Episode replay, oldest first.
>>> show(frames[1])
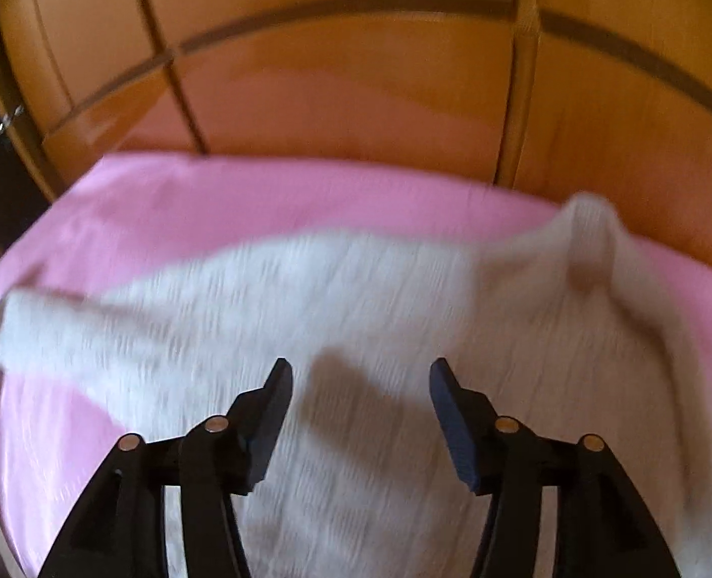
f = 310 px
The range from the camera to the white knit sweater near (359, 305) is 16 cm.
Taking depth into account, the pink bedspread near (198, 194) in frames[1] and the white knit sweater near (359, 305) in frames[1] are 20 cm apart.
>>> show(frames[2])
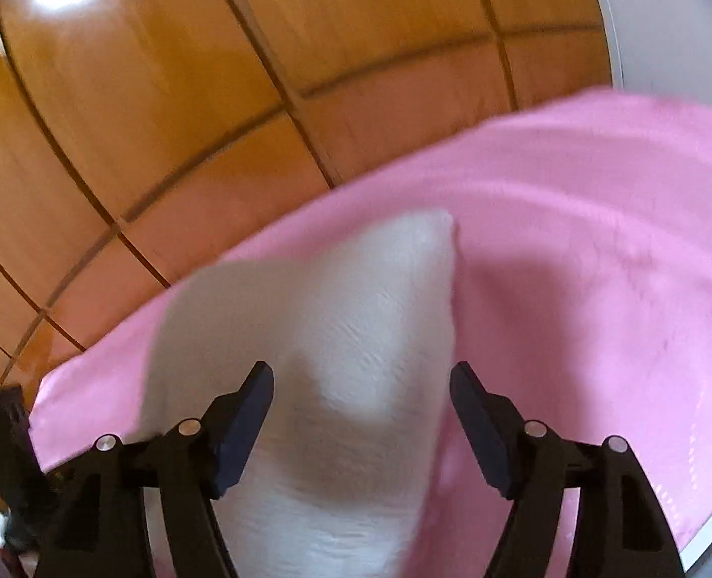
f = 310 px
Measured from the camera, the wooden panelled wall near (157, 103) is 36 cm away.
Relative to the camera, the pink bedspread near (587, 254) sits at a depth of 19 cm.
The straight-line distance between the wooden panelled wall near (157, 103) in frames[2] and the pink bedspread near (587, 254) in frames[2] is 59 cm.
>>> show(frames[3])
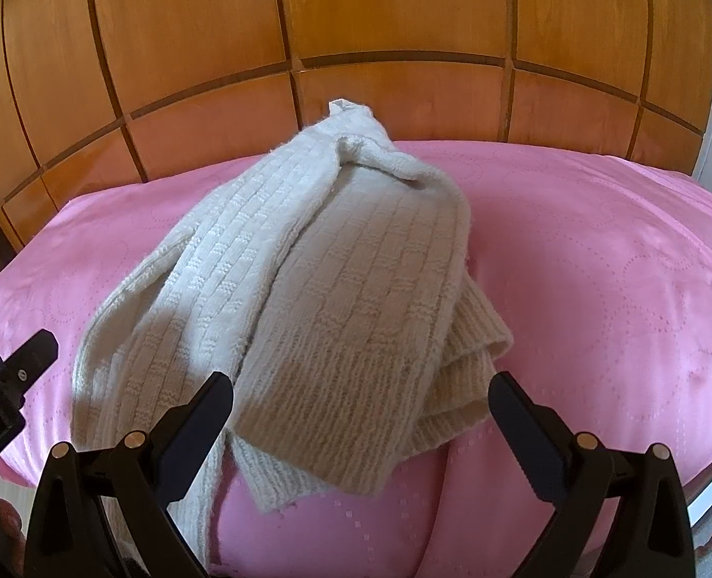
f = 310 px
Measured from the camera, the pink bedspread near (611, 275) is 22 cm away.
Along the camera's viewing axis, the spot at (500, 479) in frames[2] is 6 cm out.
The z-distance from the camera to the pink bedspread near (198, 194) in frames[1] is 25 cm.
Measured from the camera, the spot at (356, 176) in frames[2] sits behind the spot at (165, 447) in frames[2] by 46 cm.
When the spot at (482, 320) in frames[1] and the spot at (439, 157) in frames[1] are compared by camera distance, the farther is the spot at (439, 157) in frames[1].
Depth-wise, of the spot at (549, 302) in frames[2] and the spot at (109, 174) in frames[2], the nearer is the spot at (549, 302) in frames[2].
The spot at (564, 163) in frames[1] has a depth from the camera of 20 cm.
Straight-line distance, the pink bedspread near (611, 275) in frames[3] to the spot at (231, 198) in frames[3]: 37 cm.
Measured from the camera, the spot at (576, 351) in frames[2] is 15 cm away.
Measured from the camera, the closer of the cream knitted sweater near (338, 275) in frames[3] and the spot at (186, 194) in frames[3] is the cream knitted sweater near (338, 275) in frames[3].
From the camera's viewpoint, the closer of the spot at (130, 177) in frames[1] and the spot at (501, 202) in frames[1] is the spot at (501, 202) in frames[1].
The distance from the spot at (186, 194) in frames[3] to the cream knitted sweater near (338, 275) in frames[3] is 36 cm.
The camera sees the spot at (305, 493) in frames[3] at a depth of 14 cm.
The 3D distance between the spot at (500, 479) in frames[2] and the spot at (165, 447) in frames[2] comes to 9 cm.
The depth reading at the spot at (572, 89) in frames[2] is 47 cm.
